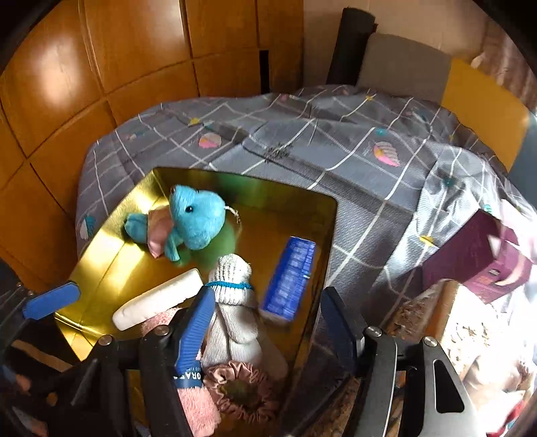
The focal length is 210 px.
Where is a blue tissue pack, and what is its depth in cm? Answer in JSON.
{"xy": [289, 279], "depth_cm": 16.5}
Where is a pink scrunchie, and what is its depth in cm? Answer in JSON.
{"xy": [242, 390], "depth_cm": 14.2}
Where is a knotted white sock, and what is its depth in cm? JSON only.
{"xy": [235, 303], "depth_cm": 16.5}
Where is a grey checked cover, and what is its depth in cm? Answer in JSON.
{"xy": [336, 148], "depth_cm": 35.7}
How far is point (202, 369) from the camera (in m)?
0.145
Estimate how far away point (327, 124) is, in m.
0.365
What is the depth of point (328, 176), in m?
0.309
